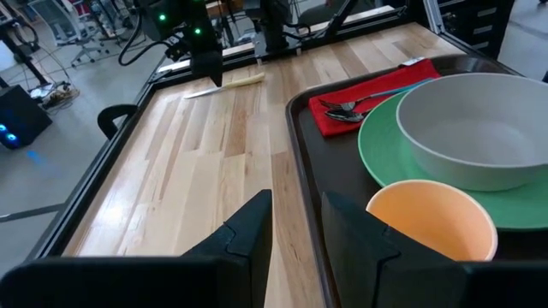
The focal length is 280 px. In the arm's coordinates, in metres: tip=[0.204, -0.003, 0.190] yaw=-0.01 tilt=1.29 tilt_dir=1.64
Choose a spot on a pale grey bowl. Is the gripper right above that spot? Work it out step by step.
Pale grey bowl: at (473, 115)
Spot straight below the gripper: below the picture
Error right in the picture ~ 0.219 m
Error up in the picture ~ 0.251 m
Picture right, in the arm's axes = (cos(yaw), sin(yaw)) = (cos(-0.01), sin(-0.01)) = (1.000, -0.010)
Picture up, in the arm's axes = (-sin(yaw), cos(yaw)) = (0.010, 1.000)
Move = error right * picture right + error up * picture up = 0.219 * (1.000, -0.010) + 0.251 * (0.010, 1.000) = (0.222, 0.249) m
Goal = tip + move = (0.204, -0.003) + (0.222, 0.249) = (0.426, 0.246) m
Length of the move = sqrt(0.222**2 + 0.249**2) = 0.334 m
Lined up (within 0.02 m)? 0.334 >= 0.02, so no
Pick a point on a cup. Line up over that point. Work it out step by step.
Cup: at (429, 210)
Spot straight below the gripper: below the picture
Error right in the picture ~ 0.093 m
Error up in the picture ~ 0.089 m
Picture right, in the arm's axes = (cos(yaw), sin(yaw)) = (cos(-0.01), sin(-0.01)) = (1.000, -0.010)
Picture up, in the arm's axes = (-sin(yaw), cos(yaw)) = (0.010, 1.000)
Move = error right * picture right + error up * picture up = 0.093 * (1.000, -0.010) + 0.089 * (0.010, 1.000) = (0.094, 0.088) m
Goal = tip + move = (0.204, -0.003) + (0.094, 0.088) = (0.298, 0.085) m
Length of the move = sqrt(0.094**2 + 0.088**2) = 0.129 m
Lined up to begin with (within 0.02 m)? 0.129 >= 0.02, so no
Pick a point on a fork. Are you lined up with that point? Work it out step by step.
Fork: at (345, 106)
Spot straight below the gripper: below the picture
Error right in the picture ~ 0.070 m
Error up in the picture ~ 0.363 m
Picture right, in the arm's axes = (cos(yaw), sin(yaw)) = (cos(-0.01), sin(-0.01)) = (1.000, -0.010)
Picture up, in the arm's axes = (-sin(yaw), cos(yaw)) = (0.010, 1.000)
Move = error right * picture right + error up * picture up = 0.070 * (1.000, -0.010) + 0.363 * (0.010, 1.000) = (0.074, 0.362) m
Goal = tip + move = (0.204, -0.003) + (0.074, 0.362) = (0.278, 0.359) m
Length of the move = sqrt(0.074**2 + 0.362**2) = 0.369 m
Lined up (within 0.02 m)? 0.369 >= 0.02, so no
